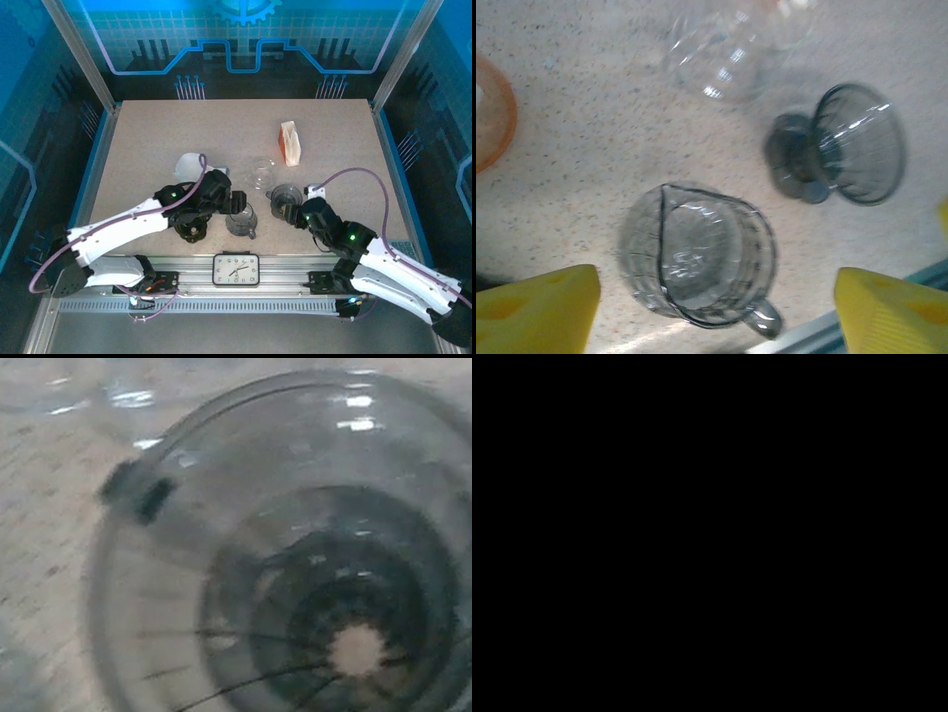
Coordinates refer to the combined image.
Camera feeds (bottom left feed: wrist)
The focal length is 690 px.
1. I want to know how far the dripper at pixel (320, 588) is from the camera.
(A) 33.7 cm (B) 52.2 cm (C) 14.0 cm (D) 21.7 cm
D
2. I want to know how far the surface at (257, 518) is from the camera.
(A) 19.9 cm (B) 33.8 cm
A
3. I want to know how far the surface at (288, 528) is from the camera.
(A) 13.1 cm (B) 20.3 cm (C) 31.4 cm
B
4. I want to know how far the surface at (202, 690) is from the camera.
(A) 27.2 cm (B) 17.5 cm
B
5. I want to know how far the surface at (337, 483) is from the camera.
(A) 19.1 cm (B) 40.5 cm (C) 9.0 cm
A
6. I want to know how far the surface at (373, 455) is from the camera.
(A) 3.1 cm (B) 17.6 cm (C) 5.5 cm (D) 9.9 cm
B
